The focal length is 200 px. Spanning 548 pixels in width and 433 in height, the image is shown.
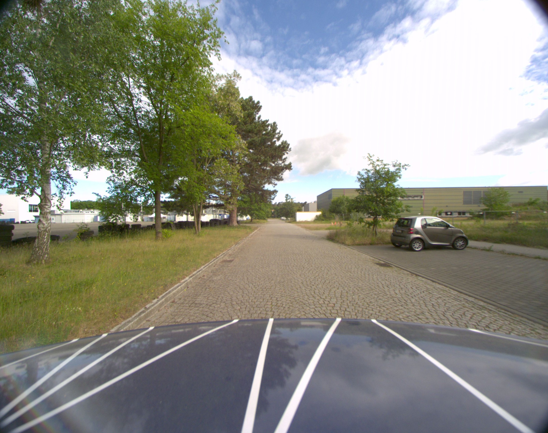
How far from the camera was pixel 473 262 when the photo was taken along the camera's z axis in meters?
7.19

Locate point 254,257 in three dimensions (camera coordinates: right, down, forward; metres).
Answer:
(-0.86, 1.78, 8.50)

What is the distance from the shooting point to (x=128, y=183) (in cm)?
1103

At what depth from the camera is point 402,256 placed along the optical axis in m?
8.64

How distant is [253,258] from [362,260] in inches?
176

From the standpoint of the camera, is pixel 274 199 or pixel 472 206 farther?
pixel 472 206

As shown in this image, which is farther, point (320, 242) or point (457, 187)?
point (457, 187)

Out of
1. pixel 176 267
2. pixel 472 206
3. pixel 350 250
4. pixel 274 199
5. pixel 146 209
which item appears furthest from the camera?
pixel 472 206

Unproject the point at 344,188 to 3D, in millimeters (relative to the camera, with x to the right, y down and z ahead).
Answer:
(22507, -8957, 63992)

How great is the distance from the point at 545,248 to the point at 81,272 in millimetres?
16915

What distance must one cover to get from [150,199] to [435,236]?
44.8 feet

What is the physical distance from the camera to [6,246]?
7.72m

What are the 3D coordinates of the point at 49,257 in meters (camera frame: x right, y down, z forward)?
(-6.59, 1.20, 5.75)

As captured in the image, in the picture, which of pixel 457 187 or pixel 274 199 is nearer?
pixel 274 199

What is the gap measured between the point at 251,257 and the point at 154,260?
11.7ft

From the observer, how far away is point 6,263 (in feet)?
18.4

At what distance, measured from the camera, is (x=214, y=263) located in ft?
23.3

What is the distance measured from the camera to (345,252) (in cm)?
982

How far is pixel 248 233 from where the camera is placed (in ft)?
60.0

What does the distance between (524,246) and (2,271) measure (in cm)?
1899

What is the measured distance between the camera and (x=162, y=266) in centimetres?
521

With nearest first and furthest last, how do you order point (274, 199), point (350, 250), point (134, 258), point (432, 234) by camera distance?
point (134, 258) → point (432, 234) → point (350, 250) → point (274, 199)

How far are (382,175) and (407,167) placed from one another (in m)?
1.33
